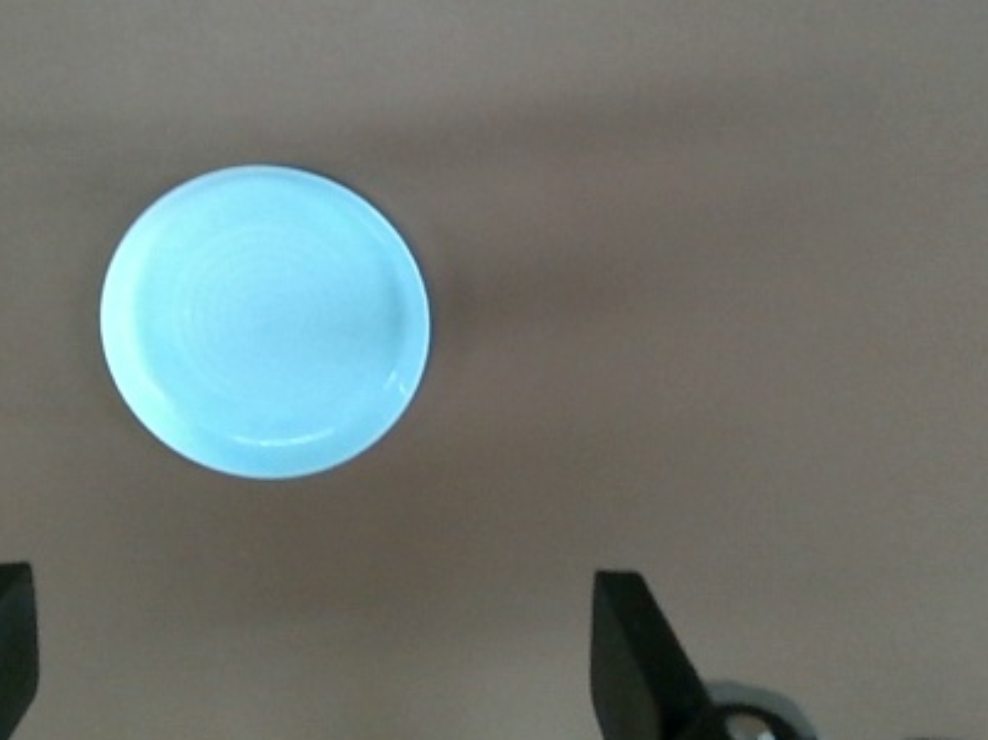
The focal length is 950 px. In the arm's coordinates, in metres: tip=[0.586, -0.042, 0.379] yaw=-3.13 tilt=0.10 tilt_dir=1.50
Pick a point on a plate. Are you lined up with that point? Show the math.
Plate: pixel (263, 292)
Spot straight below the gripper: (364, 214)
Offset right in the image ≈ -0.060 m
Offset up in the image ≈ -0.046 m
Image right, in the arm's axes = (cos(yaw), sin(yaw)) = (cos(-3.13), sin(-3.13)) = (-1.000, -0.012)
Image up, in the arm's axes = (-sin(yaw), cos(yaw)) = (0.012, -1.000)
Move = offset right × image right + offset up × image up = -0.060 × (-1.000, -0.012) + (-0.046) × (0.012, -1.000) = (0.059, 0.047) m
Target = tip + move = (0.586, -0.042) + (0.059, 0.047) = (0.645, 0.005) m
Distance to move = √(0.059² + 0.047²) = 0.075 m
Lined up (within 0.02 m)? 0.075 ≥ 0.02, so no
